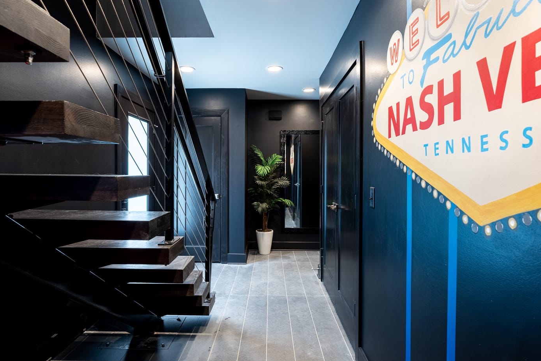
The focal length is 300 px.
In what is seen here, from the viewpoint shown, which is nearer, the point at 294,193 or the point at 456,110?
the point at 456,110

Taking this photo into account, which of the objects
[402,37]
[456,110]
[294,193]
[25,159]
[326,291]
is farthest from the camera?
[294,193]

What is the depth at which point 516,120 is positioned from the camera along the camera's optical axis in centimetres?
73

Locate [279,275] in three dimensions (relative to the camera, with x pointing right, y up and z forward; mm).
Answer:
(111, -1165, 3664)

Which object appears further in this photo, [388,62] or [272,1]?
[272,1]

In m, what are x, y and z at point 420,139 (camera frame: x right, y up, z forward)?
(0.61, 0.16, 1.20)

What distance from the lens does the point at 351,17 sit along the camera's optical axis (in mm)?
2196

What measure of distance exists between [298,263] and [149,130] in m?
2.65

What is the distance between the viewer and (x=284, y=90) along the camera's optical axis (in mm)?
4308

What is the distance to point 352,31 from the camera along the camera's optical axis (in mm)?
2176

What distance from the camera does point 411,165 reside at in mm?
1274

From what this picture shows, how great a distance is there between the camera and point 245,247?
4373 mm

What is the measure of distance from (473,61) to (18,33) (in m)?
1.11

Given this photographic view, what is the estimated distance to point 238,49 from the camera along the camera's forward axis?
2.81m

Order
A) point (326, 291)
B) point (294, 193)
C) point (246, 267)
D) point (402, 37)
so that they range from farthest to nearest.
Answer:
point (294, 193) → point (246, 267) → point (326, 291) → point (402, 37)

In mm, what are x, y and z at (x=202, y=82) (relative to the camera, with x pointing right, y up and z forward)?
(-913, 1298, 3895)

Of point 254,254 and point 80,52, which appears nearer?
point 80,52

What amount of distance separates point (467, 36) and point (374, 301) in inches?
57.8

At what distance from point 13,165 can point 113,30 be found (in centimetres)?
132

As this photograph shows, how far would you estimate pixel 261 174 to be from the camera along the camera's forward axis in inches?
179

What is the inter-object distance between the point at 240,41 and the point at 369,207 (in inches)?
72.7

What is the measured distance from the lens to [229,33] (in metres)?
2.48

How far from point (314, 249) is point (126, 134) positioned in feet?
10.8
